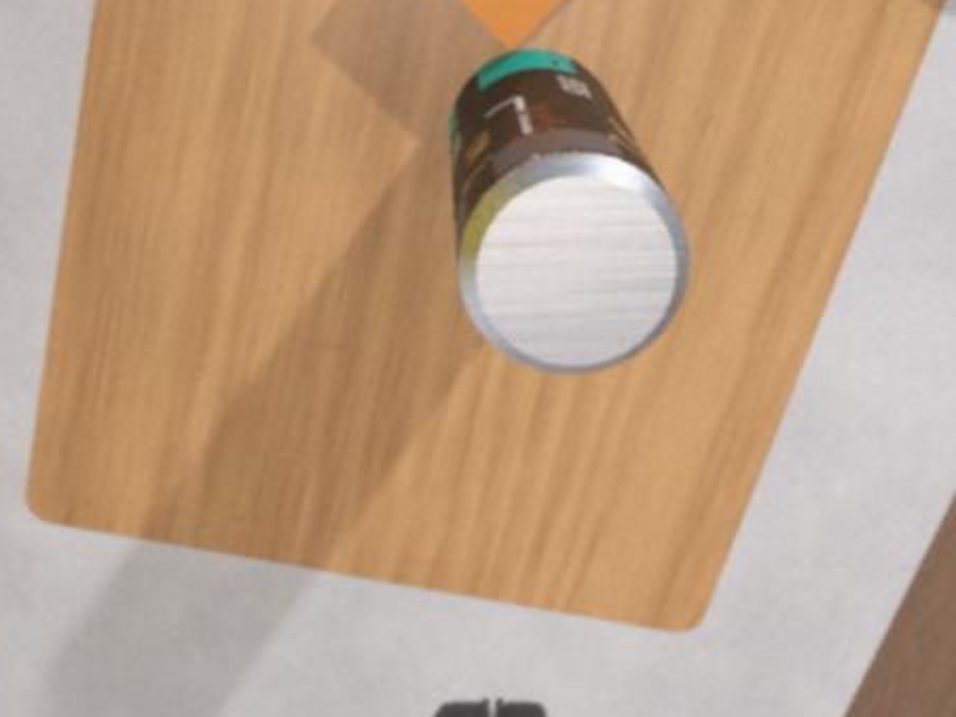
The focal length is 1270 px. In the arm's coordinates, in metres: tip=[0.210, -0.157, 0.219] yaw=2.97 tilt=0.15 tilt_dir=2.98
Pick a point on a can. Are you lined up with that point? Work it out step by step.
Can: at (559, 218)
Spot straight below the gripper: (450, 112)
Offset right in the picture ≈ 0.022 m
Offset up in the picture ≈ 0.007 m (as if seen from straight overhead; perspective puts the point's pixel below the landing spot)
Picture right, in the arm's axes = (cos(yaw), sin(yaw)) = (cos(2.97), sin(2.97)) = (-0.985, 0.171)
Picture up, in the arm's axes = (-sin(yaw), cos(yaw)) = (-0.171, -0.985)
Move = offset right × picture right + offset up × picture up = 0.022 × (-0.985, 0.171) + 0.007 × (-0.171, -0.985) = (-0.023, -0.003) m
New position = tip + move = (0.210, -0.157) + (-0.023, -0.003) = (0.187, -0.160) m
Distance to move = √((-0.023)² + (-0.003)²) = 0.023 m
Lined up (within 0.02 m)? 0.023 ≥ 0.02, so no
